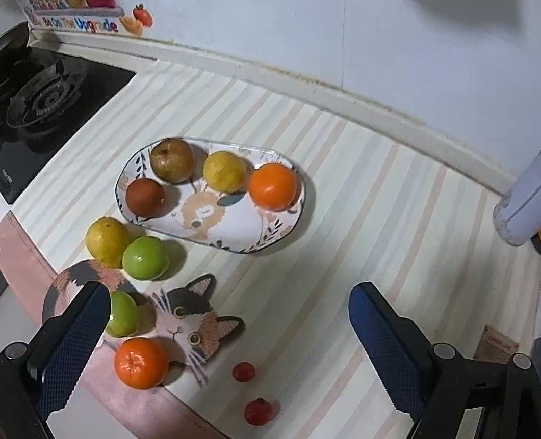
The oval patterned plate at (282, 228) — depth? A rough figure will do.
392 millimetres.
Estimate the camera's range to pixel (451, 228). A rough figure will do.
394 millimetres.
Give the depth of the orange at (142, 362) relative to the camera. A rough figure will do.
298 millimetres.
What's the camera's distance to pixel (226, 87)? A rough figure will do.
547 millimetres.
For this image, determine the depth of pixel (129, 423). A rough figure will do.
302 millimetres.
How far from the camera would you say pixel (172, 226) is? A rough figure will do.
409 millimetres.
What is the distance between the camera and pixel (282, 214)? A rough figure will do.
410 millimetres.
